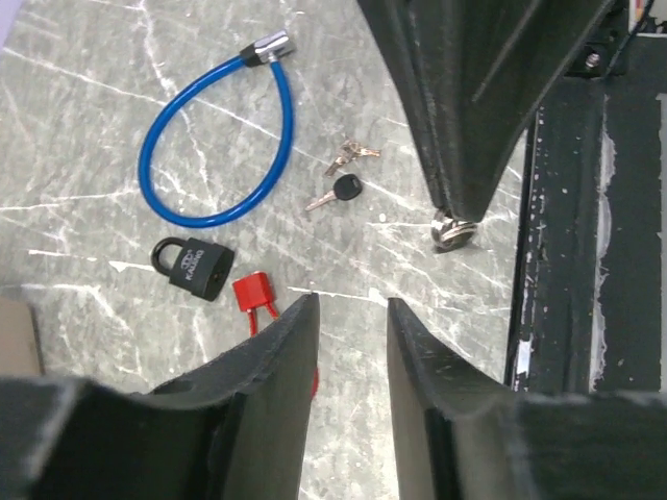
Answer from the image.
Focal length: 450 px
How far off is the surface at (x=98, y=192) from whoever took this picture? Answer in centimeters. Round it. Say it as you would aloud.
Fifty-five centimetres
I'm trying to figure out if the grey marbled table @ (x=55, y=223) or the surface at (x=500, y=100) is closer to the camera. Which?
The surface at (x=500, y=100)
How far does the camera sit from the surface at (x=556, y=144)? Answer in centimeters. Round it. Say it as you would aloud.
Forty-three centimetres
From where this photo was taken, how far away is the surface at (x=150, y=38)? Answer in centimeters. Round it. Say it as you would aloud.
Sixty centimetres
